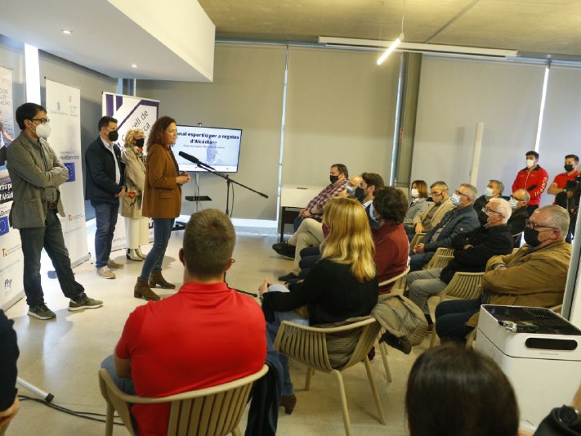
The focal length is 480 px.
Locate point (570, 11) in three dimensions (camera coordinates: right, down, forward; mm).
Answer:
(3270, -2413, 5607)

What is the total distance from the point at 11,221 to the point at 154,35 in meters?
1.95

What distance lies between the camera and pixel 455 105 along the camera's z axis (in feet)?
26.9

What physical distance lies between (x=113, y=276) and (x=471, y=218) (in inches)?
134

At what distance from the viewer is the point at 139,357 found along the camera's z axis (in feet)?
4.74

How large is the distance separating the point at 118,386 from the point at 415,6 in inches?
216

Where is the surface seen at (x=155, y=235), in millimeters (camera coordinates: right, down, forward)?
(-1172, 156, 4136)

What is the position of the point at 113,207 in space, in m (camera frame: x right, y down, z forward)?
(-1.82, -0.11, 4.91)

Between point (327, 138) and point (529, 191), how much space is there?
10.9ft

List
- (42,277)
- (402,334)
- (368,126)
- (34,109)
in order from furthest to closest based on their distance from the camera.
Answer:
(368,126) → (42,277) → (34,109) → (402,334)

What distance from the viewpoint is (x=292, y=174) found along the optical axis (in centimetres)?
822

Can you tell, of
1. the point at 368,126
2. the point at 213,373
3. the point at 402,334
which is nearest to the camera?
the point at 213,373

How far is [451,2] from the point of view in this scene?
215 inches

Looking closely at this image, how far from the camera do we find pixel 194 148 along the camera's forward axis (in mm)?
7343

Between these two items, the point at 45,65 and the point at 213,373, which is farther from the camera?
the point at 45,65

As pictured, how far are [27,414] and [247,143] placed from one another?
6156 mm

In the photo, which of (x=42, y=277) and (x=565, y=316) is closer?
(x=565, y=316)

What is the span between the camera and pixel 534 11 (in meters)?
5.70

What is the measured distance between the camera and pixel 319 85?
802cm

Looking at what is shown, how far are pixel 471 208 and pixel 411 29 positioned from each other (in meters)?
3.62

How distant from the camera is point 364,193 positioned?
5.46 meters

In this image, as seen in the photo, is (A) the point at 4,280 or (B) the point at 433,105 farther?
(B) the point at 433,105

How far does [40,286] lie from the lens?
3.59 meters
